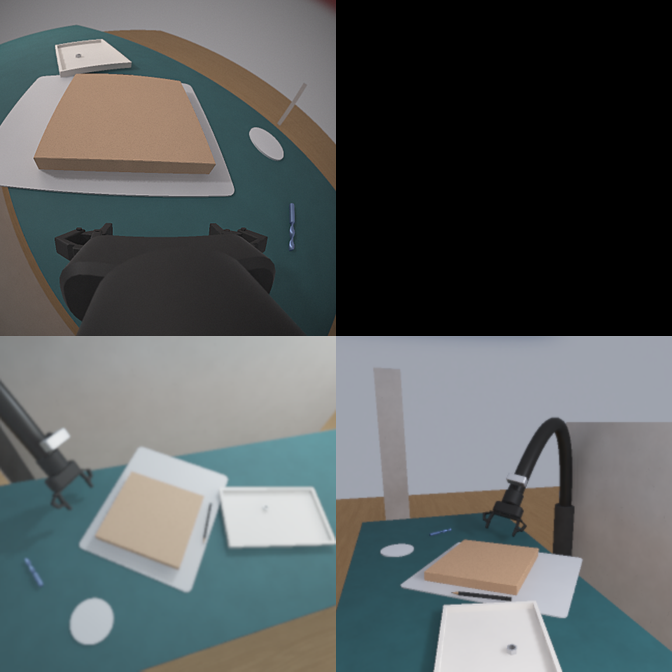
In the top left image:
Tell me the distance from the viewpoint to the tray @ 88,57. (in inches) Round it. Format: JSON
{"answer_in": 16}
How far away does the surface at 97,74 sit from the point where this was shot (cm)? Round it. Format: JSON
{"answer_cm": 31}
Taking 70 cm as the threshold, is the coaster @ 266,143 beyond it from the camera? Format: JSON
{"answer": false}
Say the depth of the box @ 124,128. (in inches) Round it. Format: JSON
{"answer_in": 9}
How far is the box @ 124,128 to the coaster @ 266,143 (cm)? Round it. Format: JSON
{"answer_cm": 29}
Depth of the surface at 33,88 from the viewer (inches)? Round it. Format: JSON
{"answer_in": 11}
